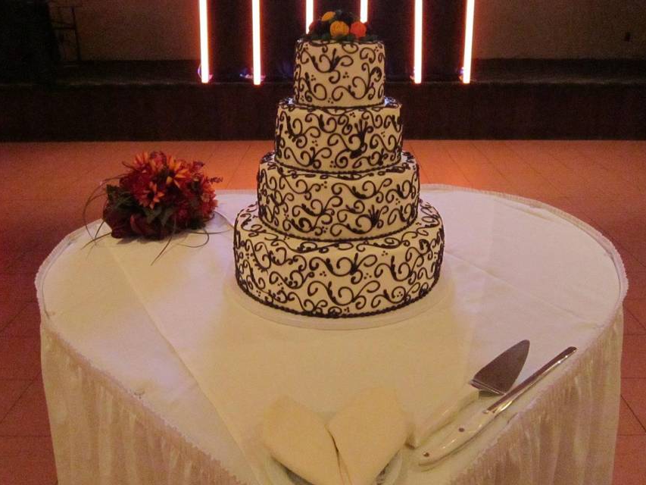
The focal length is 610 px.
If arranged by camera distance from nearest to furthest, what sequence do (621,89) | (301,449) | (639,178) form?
(301,449)
(639,178)
(621,89)

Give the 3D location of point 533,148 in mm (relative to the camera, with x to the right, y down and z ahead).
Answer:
(1876, -833, 5398)

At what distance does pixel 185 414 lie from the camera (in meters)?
0.97

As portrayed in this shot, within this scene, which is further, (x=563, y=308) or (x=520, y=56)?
(x=520, y=56)

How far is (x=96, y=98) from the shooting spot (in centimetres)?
560

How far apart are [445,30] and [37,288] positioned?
500 centimetres

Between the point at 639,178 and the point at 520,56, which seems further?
the point at 520,56

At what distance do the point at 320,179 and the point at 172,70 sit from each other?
5.47m

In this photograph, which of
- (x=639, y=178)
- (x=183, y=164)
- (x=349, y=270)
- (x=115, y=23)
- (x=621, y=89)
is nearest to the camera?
(x=349, y=270)

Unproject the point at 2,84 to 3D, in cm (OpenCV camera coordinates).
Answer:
(-289, -143, 558)

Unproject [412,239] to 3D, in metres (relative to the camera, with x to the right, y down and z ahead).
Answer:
(0.19, -0.01, 1.29)

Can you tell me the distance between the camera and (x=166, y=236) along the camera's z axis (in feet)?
5.59

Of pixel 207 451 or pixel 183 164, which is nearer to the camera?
pixel 207 451

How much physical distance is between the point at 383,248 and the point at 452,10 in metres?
4.91

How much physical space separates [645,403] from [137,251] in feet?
5.86

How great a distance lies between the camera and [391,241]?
1272mm

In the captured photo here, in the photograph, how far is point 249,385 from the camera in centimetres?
104

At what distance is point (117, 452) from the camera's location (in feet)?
3.63

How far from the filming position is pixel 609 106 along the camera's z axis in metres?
5.62

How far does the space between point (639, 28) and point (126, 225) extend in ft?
22.7

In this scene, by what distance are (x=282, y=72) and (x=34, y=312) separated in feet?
11.8

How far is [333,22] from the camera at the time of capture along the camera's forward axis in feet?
4.18

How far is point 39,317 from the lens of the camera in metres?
2.72
